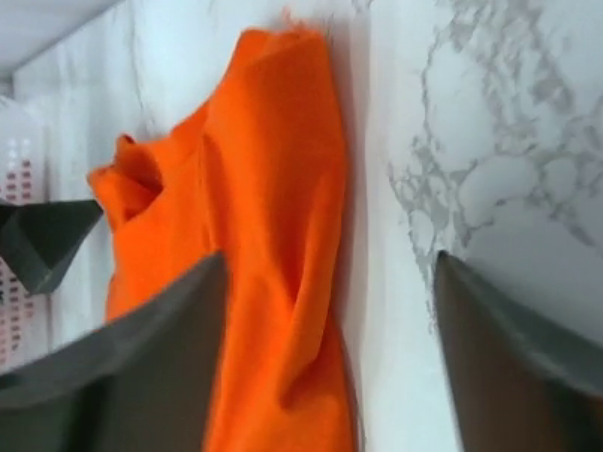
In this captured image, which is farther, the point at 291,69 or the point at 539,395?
the point at 291,69

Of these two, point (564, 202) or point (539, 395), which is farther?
point (564, 202)

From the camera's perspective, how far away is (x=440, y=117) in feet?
0.48

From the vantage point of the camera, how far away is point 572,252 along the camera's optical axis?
0.12 metres

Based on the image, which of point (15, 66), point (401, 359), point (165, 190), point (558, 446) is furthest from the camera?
point (15, 66)

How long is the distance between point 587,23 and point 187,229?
18.2 cm

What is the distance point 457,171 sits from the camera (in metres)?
0.14

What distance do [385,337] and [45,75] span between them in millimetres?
502

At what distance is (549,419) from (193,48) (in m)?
0.24

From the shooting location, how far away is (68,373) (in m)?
0.08

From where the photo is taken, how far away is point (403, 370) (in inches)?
6.66

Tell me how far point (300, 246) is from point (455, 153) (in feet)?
0.20

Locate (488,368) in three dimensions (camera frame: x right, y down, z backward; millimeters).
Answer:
(38, 29, -117)

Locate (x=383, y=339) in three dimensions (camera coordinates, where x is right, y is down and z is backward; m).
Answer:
(0.025, 0.033, -0.175)

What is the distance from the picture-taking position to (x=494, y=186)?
13.5 centimetres

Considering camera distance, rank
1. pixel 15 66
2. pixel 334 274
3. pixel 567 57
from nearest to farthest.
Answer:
1. pixel 567 57
2. pixel 334 274
3. pixel 15 66

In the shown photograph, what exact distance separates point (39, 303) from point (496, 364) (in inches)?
23.27

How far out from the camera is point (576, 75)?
0.376 feet

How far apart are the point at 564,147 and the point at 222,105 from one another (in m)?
0.11

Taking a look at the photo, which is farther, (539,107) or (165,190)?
(165,190)

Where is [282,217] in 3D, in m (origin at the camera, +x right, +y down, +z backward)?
(-0.006, -0.003, -0.180)

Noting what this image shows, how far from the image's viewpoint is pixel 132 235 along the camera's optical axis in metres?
0.29

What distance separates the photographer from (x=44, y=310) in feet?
2.04
